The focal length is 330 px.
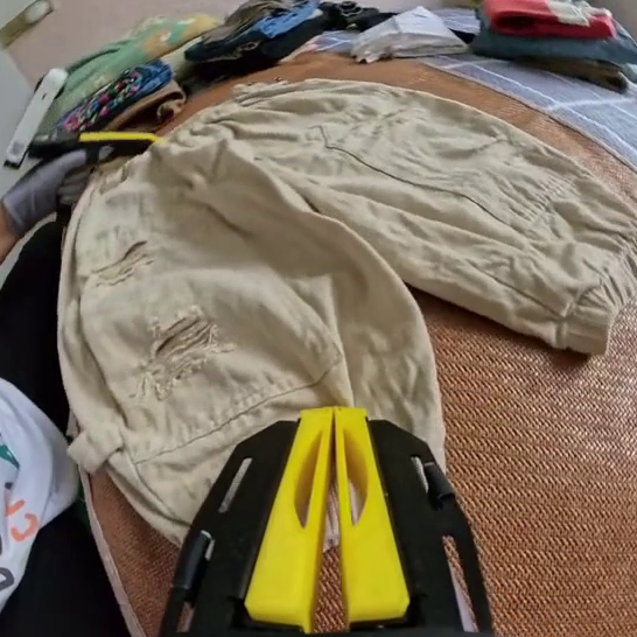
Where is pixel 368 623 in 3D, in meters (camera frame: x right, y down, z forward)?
(0.009, 0.057, 0.044)

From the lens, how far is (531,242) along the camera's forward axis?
9.03 inches

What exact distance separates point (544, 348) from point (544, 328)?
0.01m

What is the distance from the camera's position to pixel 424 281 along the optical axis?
0.23 metres

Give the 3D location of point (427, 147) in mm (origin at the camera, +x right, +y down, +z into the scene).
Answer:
(107, -185, 326)

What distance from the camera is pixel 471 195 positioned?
0.882 ft

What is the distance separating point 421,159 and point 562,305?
0.20 meters

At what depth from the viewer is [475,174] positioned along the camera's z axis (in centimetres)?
28.8

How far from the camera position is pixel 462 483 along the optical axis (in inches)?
6.36

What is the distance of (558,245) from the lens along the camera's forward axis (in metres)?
0.22

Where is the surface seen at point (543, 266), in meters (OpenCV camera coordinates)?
(0.157, -0.047, 0.209)

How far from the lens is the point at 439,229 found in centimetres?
24.5

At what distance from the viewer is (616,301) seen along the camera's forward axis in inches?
7.24

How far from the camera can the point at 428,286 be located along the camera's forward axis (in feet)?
0.74
